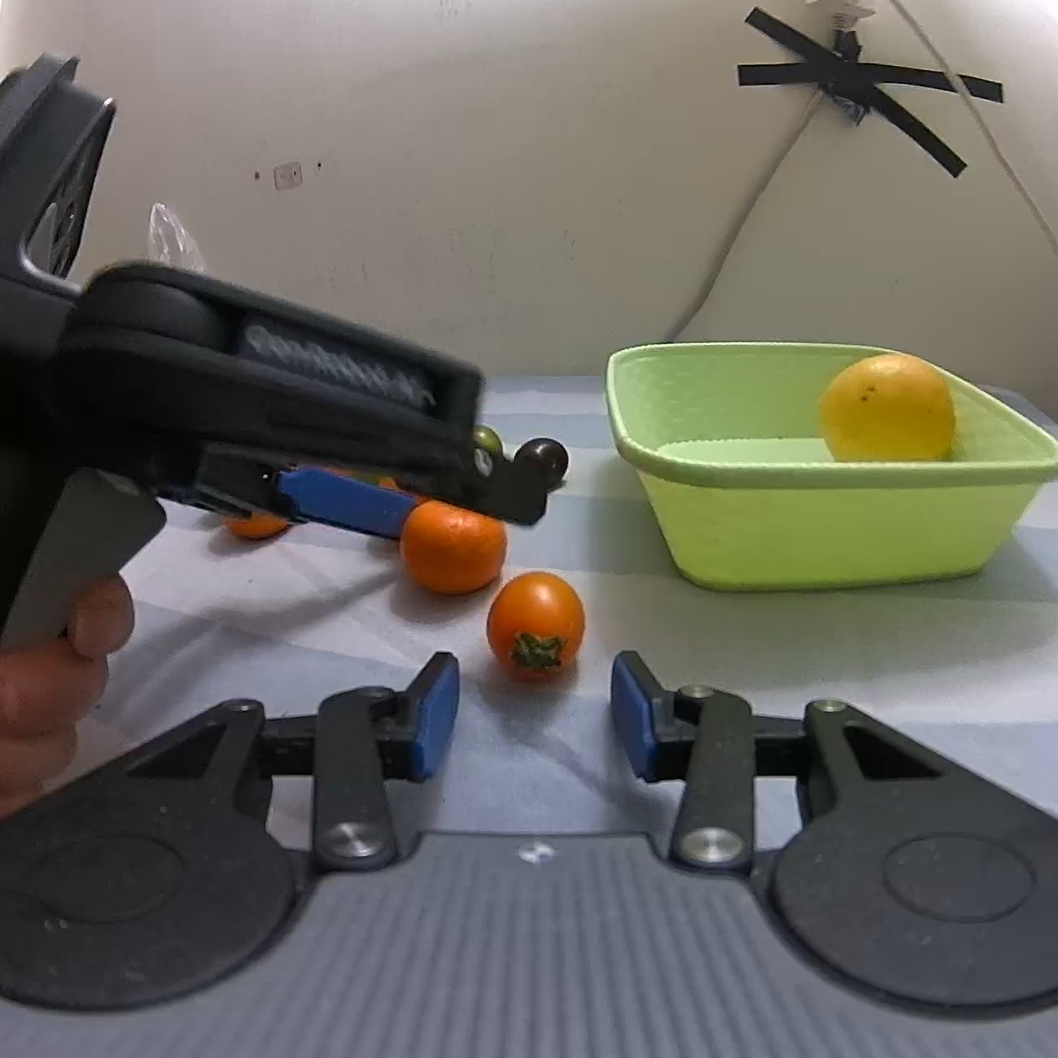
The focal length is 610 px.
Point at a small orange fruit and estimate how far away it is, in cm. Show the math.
Location: (454, 553)
Opposite edges: (401, 534), (501, 567)
Apparent size = sqrt((501 - 401)^2 + (567 - 534)^2) = 105 px
Physical size ≈ 3.8 cm
Depth = focal length * physical size / apparent size = 610 * 3.8 / 105 = 22.1 cm
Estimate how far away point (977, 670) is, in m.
0.156
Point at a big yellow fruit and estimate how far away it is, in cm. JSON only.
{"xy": [888, 409], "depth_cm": 21.7}
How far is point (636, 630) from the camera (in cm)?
20.1
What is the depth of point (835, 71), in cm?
32.9
